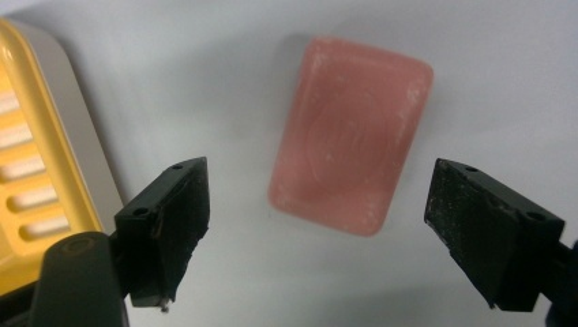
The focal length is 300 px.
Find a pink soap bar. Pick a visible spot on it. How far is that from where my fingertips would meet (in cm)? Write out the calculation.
Where the fingertips would meet: at (311, 180), depth ≈ 11.2 cm
Pink soap bar: at (364, 87), depth ≈ 11.5 cm
Ahead = object depth − fingertip depth = 11.5 − 11.2 = 0.3 cm
Right of the fingertips ≈ 2.1 cm
Down from the fingertips ≈ -3.6 cm
Total distance = √(ahead² + right² + down²) = √(0.3² + 2.1² + (-3.6)²) = 4.2 cm
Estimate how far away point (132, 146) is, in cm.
16.1
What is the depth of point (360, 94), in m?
0.116
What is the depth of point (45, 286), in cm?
5.1
